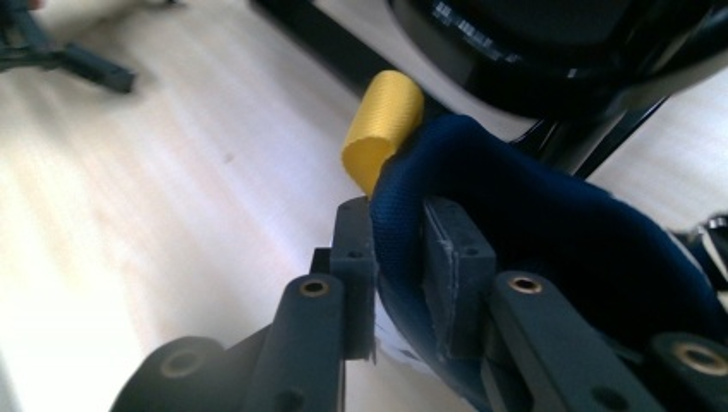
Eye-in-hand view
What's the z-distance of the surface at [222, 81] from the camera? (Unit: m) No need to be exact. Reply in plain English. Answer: The distance between the lens and the surface at [222, 81] is 0.26 meters.
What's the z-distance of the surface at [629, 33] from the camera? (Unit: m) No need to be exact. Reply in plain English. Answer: The distance between the lens and the surface at [629, 33] is 0.09 meters.
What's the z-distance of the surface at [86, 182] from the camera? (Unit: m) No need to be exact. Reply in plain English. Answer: The distance between the lens and the surface at [86, 182] is 0.23 meters.
